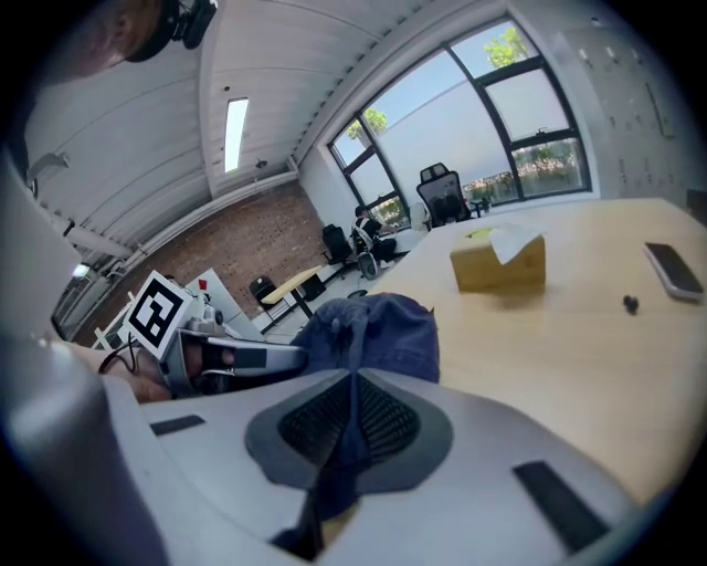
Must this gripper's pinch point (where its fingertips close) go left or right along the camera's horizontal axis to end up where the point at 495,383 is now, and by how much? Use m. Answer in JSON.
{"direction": "right", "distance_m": 0.161}

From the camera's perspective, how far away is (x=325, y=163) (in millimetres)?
2736

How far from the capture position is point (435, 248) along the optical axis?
0.538 metres

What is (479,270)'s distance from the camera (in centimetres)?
25.3

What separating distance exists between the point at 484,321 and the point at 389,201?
301.6 cm

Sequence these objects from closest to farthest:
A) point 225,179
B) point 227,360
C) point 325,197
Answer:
point 227,360 < point 225,179 < point 325,197

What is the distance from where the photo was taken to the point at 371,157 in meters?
2.399

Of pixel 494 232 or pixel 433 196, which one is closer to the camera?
pixel 494 232

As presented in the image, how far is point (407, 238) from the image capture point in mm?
2679

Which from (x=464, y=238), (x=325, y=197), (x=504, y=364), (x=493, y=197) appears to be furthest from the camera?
(x=325, y=197)

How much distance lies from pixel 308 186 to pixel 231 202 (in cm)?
170.0

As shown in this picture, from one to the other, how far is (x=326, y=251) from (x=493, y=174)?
3335 mm

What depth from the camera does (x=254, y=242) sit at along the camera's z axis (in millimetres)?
2978

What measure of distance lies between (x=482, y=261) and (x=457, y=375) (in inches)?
7.47

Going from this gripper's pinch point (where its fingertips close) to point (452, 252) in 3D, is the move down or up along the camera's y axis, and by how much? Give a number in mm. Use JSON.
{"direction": "up", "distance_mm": 118}

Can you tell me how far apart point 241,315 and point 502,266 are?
3.005 meters

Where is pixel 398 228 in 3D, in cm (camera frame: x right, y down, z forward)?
(79.5, -111.2, 295.1)

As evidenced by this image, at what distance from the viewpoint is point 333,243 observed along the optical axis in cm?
359.5

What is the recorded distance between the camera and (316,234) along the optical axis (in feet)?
12.413

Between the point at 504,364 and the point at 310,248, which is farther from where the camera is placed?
the point at 310,248

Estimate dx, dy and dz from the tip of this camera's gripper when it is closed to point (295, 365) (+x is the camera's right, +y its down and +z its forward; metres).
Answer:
(-0.055, 0.026, 0.051)

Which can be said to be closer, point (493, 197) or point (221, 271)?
point (493, 197)

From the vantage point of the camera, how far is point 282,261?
332.9 centimetres

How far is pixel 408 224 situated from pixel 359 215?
88.4cm

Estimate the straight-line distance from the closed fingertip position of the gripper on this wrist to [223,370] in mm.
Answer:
118

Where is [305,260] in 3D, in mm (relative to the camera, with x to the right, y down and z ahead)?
(-1122, -624, 3636)

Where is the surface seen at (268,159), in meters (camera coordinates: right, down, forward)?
(-1.691, -2.516, 2.582)
